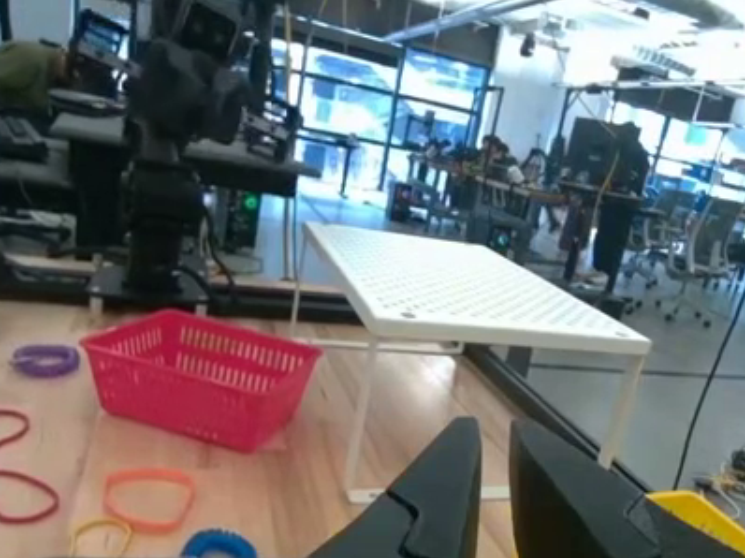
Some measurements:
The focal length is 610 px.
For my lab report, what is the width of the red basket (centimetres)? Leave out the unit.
16
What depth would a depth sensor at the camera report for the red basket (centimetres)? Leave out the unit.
44
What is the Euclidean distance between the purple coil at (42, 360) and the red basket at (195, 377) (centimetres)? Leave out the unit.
19
